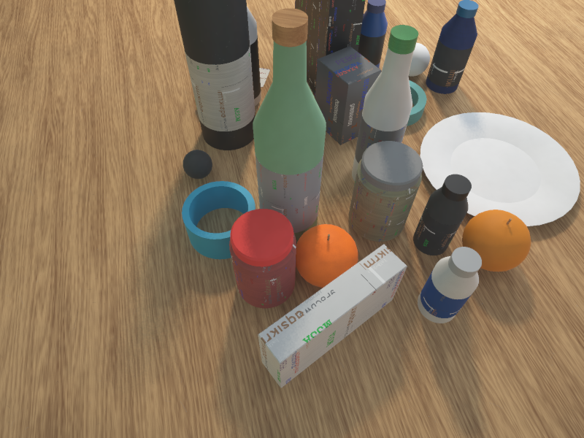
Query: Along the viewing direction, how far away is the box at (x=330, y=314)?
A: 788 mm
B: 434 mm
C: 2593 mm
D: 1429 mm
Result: B
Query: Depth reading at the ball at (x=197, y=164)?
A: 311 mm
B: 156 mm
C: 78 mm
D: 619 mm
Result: D
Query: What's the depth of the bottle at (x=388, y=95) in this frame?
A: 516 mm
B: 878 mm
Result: A
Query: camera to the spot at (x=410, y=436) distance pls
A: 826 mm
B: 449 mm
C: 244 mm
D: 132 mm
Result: B
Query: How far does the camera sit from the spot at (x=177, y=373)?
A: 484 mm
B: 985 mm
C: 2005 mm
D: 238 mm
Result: A
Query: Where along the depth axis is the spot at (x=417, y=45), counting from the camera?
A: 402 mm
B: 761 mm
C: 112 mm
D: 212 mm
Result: B
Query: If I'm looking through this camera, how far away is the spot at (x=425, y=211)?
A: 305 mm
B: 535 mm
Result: B
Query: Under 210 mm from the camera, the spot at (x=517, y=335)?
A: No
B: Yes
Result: A
